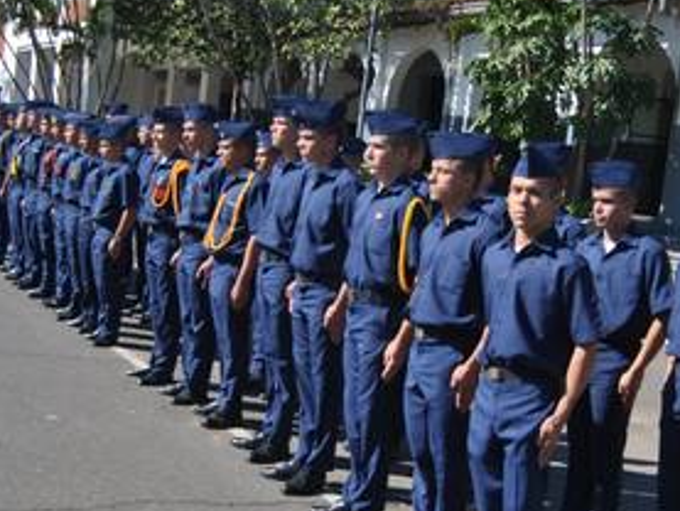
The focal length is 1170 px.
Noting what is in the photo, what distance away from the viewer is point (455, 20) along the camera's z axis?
72.3 feet

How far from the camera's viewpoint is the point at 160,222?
8522 mm

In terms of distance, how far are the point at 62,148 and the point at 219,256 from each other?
431cm

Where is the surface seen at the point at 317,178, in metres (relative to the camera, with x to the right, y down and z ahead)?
(-0.12, -0.42, 6.47)

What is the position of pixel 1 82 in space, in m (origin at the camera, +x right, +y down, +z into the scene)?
(-13.35, -6.81, 46.73)

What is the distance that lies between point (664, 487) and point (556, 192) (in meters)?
1.44

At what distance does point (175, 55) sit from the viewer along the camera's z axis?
2741cm

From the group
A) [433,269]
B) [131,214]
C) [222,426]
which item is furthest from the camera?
[131,214]

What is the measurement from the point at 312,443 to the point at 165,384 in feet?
8.21

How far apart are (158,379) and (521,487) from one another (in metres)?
4.52

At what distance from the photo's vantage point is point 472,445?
4.58 m

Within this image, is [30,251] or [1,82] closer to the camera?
[30,251]

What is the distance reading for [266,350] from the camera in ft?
22.0

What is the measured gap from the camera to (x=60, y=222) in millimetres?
10956

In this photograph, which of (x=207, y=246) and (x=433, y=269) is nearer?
(x=433, y=269)

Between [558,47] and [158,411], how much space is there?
1243 cm

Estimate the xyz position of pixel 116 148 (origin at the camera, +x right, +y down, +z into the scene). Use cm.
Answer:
(-190, -91, 1007)

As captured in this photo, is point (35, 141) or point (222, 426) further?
point (35, 141)

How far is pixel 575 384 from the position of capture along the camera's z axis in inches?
170

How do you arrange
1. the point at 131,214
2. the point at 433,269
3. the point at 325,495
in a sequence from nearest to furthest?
the point at 433,269
the point at 325,495
the point at 131,214

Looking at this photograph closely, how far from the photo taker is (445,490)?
493 centimetres

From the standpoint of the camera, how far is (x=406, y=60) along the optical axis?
25.4 m

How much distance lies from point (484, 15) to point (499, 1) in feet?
1.18
